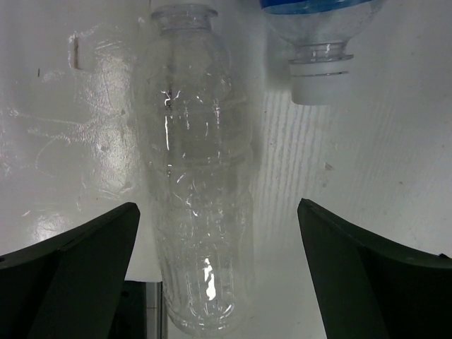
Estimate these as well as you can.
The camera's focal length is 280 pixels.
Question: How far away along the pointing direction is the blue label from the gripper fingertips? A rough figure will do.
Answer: About 0.07 metres along the axis.

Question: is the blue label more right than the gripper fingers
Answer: yes

